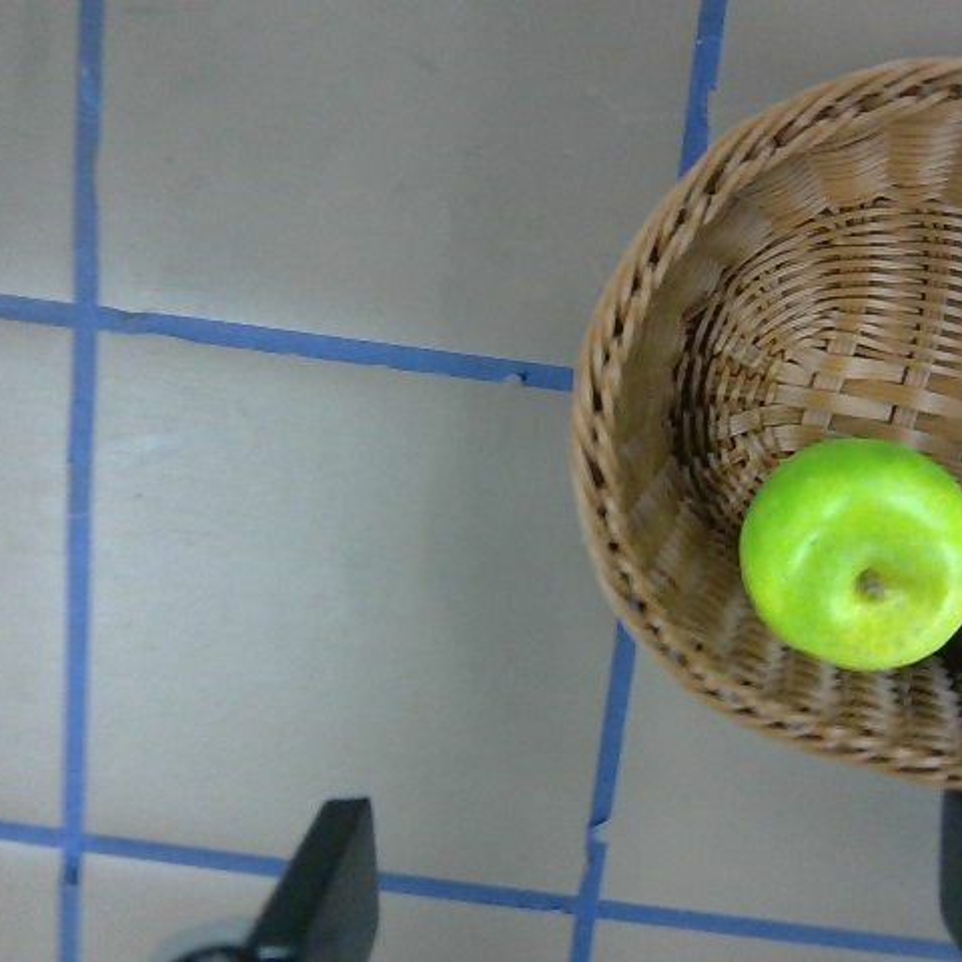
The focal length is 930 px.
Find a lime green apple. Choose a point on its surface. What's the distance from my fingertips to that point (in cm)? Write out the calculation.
Where the fingertips would meet: pixel (651, 816), depth: about 16.0 cm
Lime green apple: pixel (862, 540), depth: about 31.2 cm
Ahead = object depth - fingertip depth = 31.2 - 16.0 = 15.2 cm
Right of the fingertips: about 8.2 cm
Down from the fingertips: about -3.8 cm
Distance = sqrt(ahead^2 + right^2 + down^2) = sqrt(15.2^2 + 8.2^2 + (-3.8)^2) = 17.7 cm
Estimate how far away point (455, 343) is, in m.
0.377
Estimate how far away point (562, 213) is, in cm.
36.6
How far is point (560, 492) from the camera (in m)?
0.387
